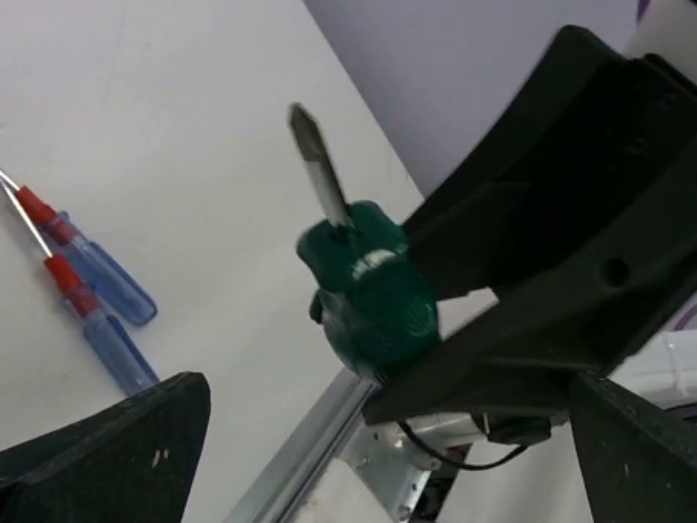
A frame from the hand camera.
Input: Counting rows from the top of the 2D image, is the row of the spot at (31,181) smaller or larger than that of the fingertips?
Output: Smaller.
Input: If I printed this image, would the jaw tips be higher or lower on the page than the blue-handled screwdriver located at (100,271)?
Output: Lower.
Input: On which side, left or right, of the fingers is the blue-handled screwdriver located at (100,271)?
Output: Left.
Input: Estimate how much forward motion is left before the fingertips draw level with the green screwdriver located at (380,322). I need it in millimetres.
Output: Roughly 20 millimetres.
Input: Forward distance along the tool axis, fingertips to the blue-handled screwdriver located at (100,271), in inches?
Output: Roughly 6.7 inches.
